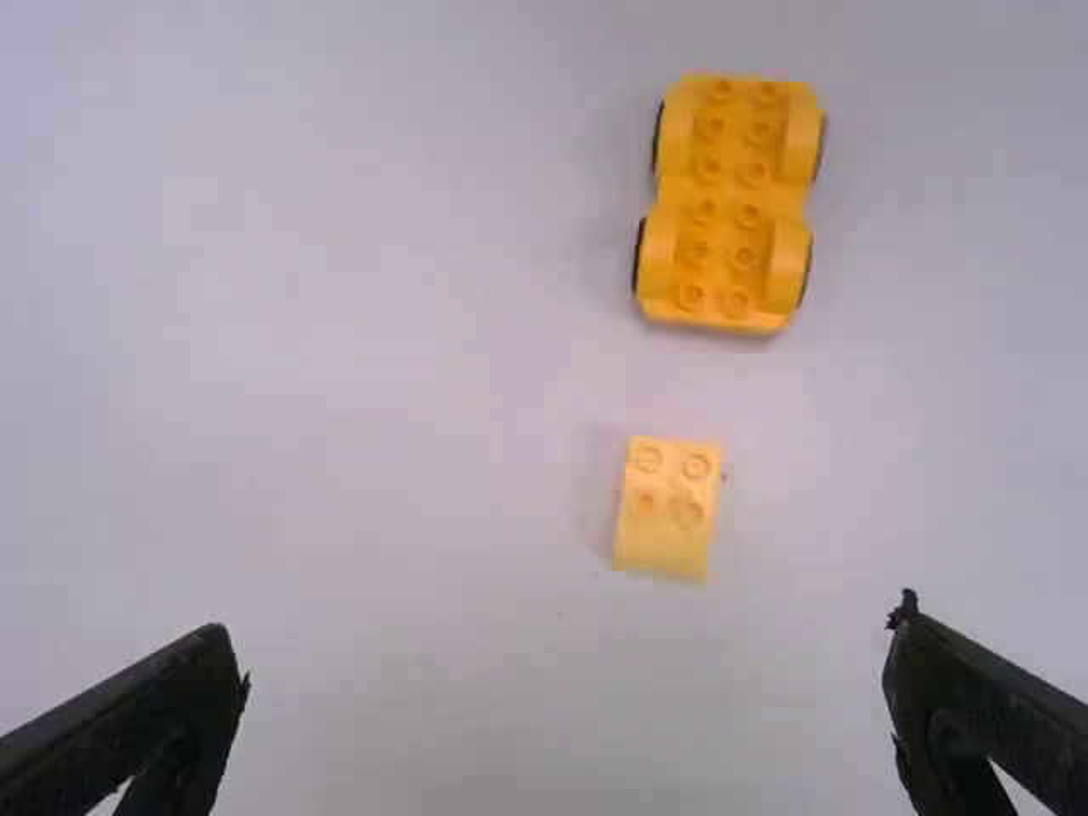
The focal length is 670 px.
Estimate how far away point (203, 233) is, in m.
0.29
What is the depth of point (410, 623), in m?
0.25
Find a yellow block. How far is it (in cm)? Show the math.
Location: (670, 476)
Opposite edges: (658, 569), (678, 441)
Size in pixels = √((678 - 658)² + (569 - 441)²) = 130 px
Physical size ≈ 4.4 cm
Depth = focal length × physical size / size in pixels = 670 × 4.4 / 130 = 22.7 cm
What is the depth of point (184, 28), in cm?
30.5
